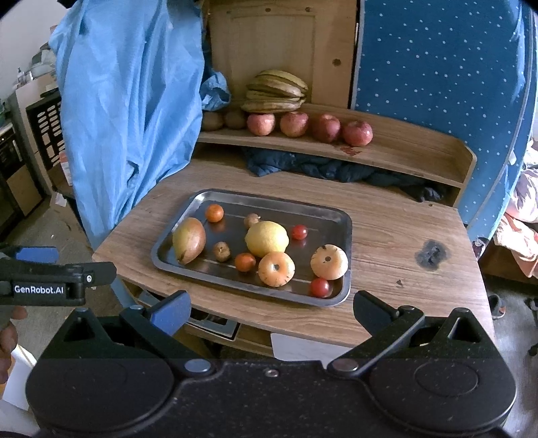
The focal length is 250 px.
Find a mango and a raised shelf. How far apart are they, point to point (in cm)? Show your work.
Mango: pixel (189, 240), depth: about 33.9 cm
Raised shelf: pixel (404, 148), depth: about 51.0 cm
Offset across the image: about 47.2 cm
Depth offset = 51.0 - 33.9 = 17.1 cm
Straight-line distance = sqrt(offset across the image^2 + depth offset^2) = sqrt(47.2^2 + 17.1^2) = 50.2 cm
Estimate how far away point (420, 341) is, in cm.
7.5
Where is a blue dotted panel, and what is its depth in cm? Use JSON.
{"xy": [437, 84], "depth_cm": 38.7}
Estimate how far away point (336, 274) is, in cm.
31.7
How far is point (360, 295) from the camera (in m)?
0.12
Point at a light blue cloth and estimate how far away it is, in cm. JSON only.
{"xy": [131, 101], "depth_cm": 36.5}
